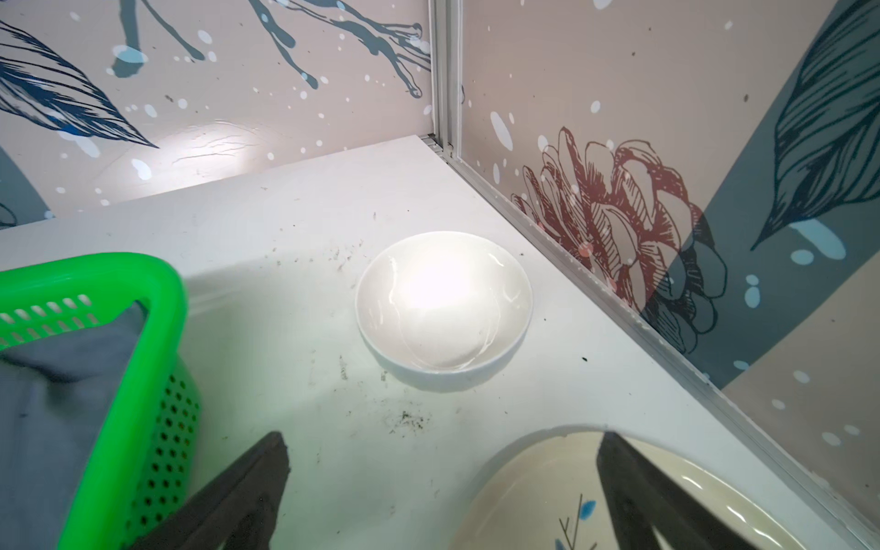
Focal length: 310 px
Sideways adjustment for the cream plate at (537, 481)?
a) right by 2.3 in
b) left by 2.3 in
a) right by 2.3 in
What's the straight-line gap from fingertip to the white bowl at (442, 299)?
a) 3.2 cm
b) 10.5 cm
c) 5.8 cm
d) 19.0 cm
d) 19.0 cm
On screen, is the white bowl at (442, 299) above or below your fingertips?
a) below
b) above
b) above
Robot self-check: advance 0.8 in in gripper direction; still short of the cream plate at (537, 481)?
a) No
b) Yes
b) Yes
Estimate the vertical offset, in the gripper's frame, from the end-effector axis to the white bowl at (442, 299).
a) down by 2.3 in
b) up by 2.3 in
a) down by 2.3 in
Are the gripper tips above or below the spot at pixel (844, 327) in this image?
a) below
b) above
a) below
